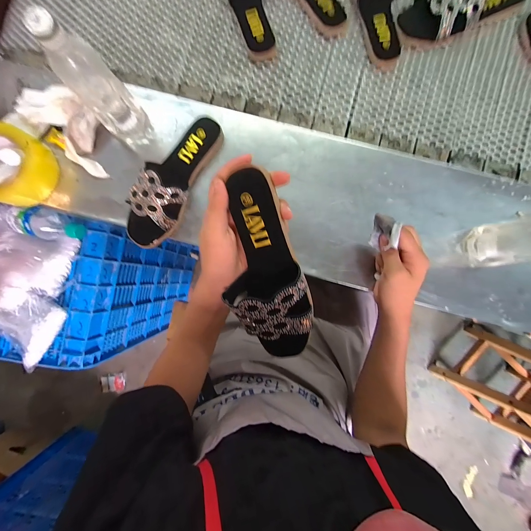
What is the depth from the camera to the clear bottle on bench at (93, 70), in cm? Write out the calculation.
Opposite edges: (25, 10), (150, 140)
True size parallel to the image plane ≈ 25.8 cm
Size in pixels = sqrt((150 - 25)^2 + (140 - 10)^2) = 180 px
Focal length ≈ 250 px
Distance from the camera = focal length * true size / size in pixels = 250 * 25.8 / 180 = 35.8 cm
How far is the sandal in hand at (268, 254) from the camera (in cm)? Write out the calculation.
Opposite edges: (233, 173), (296, 355)
True size parallel to the image plane ≈ 22.0 cm
Size in pixels = sqrt((296 - 233)^2 + (355 - 173)^2) = 193 px
Distance from the camera = focal length * true size / size in pixels = 250 * 22.0 / 193 = 28.5 cm
